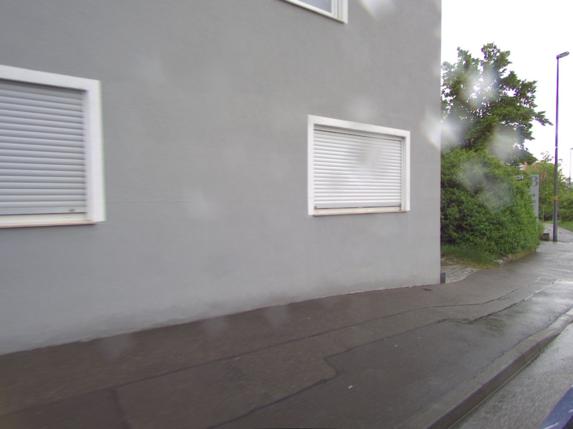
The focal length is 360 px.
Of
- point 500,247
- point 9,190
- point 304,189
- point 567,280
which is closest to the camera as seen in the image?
point 9,190

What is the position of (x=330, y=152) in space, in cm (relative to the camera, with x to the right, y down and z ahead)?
(66, -90, 529)

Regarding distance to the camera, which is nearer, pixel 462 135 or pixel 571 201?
pixel 462 135

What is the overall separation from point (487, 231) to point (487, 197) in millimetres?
1091

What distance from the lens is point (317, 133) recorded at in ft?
17.0

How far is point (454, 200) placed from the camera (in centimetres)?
1085

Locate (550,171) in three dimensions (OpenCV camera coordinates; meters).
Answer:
(57.87, -9.07, 75.77)

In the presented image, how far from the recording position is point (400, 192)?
244 inches

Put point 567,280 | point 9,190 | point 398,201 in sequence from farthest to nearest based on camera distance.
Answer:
1. point 567,280
2. point 398,201
3. point 9,190

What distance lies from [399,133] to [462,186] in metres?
5.94

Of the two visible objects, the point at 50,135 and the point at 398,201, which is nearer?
the point at 50,135

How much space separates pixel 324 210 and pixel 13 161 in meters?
3.68

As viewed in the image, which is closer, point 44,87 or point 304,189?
point 44,87

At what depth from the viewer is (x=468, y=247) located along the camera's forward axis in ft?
31.8

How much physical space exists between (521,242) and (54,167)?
1141 centimetres

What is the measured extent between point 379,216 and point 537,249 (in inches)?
415

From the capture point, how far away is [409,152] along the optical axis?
620 centimetres

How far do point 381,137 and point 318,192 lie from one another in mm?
1597

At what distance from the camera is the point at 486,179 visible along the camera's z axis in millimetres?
11170

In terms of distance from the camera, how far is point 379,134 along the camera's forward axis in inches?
231

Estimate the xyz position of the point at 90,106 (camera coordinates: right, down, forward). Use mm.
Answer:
(-1909, -1020, 3533)

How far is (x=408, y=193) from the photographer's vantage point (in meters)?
6.23

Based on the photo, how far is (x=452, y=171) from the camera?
10991mm
